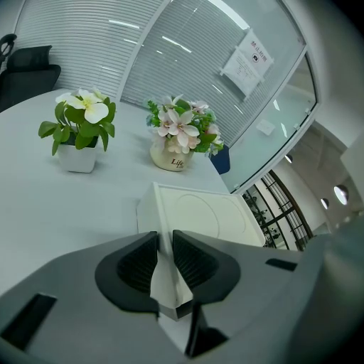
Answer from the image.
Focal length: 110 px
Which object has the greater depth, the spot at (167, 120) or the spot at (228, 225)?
spot at (167, 120)
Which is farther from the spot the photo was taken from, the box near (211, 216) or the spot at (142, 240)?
box near (211, 216)
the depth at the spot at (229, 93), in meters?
0.665
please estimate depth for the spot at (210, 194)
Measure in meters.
0.208
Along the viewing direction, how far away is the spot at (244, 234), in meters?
0.189
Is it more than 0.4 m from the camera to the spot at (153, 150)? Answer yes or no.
No
